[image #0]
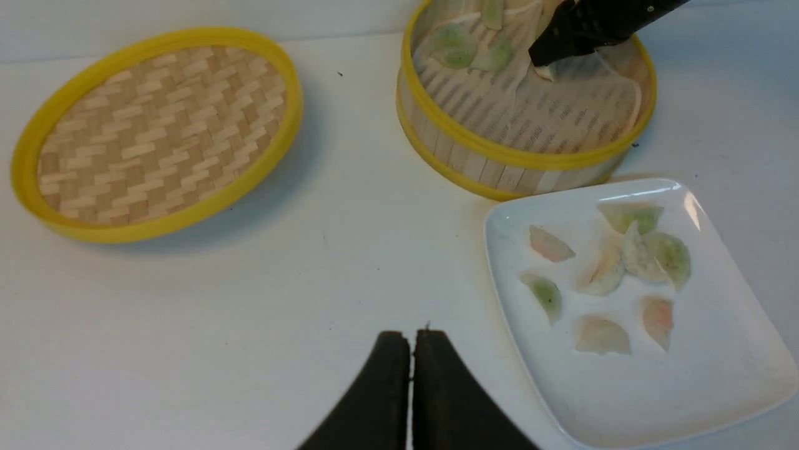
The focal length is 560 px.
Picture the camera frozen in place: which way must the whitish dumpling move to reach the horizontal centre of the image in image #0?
Left.
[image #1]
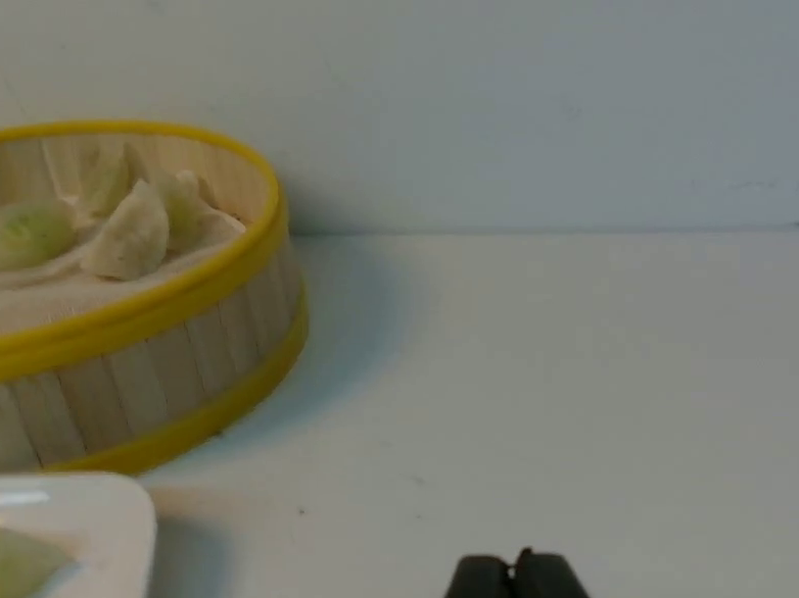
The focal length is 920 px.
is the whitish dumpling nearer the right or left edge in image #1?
Left.
